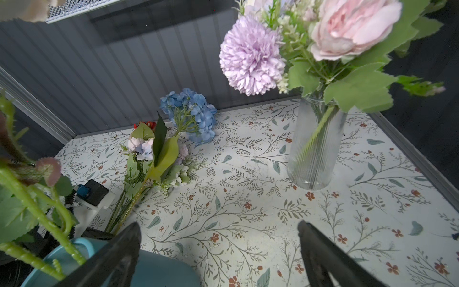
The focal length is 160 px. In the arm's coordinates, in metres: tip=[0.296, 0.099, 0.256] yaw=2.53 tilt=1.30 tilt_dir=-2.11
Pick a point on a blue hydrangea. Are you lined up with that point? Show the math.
Blue hydrangea: pixel (191, 112)
Going straight down, the gripper lands: below the image
Offset right in the image ≈ -0.099 m
Offset up in the image ≈ 0.310 m
Image right, in the arm's axes = (cos(yaw), sin(yaw)) = (cos(2.53), sin(2.53)) = (-0.819, 0.574)
Image up, in the arm's axes = (-sin(yaw), cos(yaw)) = (-0.574, -0.819)
Move = offset right · image right + offset up · image up = -0.099 · (-0.819, 0.574) + 0.310 · (-0.574, -0.819) = (-0.097, -0.311) m
Goal = tip + move = (0.296, 0.099) + (-0.097, -0.311) = (0.199, -0.212) m
Distance to move = √((-0.097)² + (-0.311)²) = 0.326 m
Lined up (within 0.02 m)? 0.326 ≥ 0.02, so no
